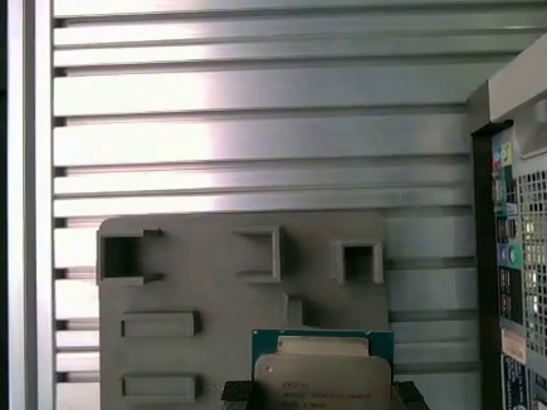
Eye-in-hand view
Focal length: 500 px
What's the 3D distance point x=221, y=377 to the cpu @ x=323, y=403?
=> 9.5 in
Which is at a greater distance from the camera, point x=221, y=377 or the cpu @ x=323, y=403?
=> point x=221, y=377
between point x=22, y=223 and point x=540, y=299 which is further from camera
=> point x=22, y=223
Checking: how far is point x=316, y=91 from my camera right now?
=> 15.3 in
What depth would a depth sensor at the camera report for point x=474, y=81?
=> 15.0 in
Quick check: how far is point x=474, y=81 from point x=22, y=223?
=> 14.6 in
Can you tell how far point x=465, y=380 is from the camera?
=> 14.6 in
